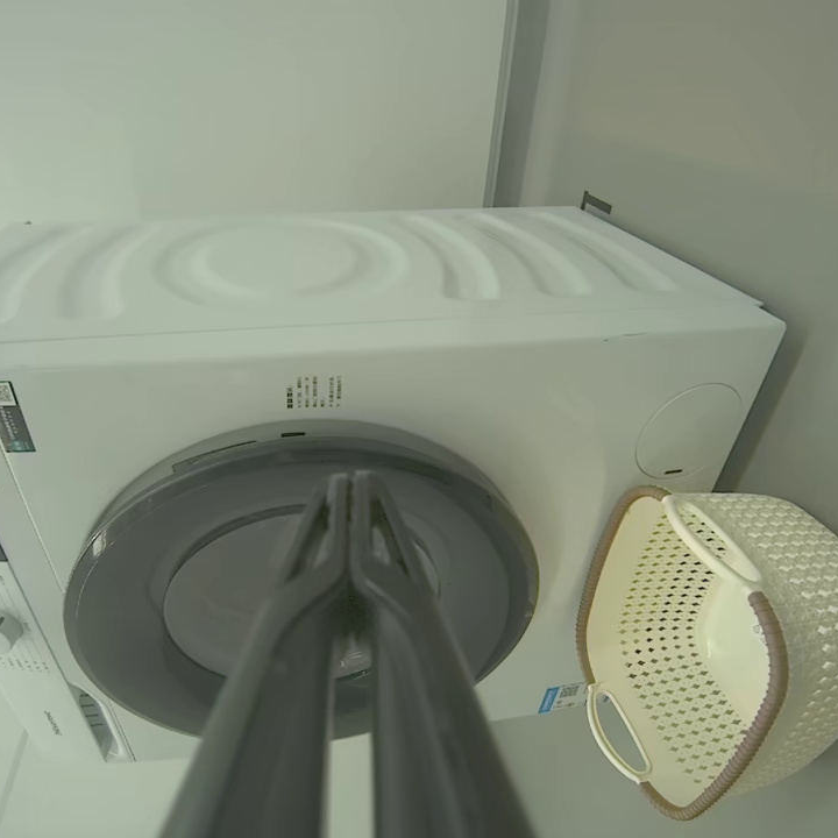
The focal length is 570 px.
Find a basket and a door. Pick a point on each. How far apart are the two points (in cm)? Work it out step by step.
Basket: at (837, 629), depth ≈ 39.9 cm
Door: at (125, 582), depth ≈ 51.0 cm
Gap in the image plane ≈ 55.0 cm
Depth gap = 51.0 − 39.9 = 11.1 cm
Total distance = √(gap in the image plane² + depth gap²) = √(55.0² + 11.1²) = 56.1 cm
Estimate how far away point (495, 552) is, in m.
0.528
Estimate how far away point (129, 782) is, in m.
1.274
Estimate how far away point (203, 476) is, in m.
0.448
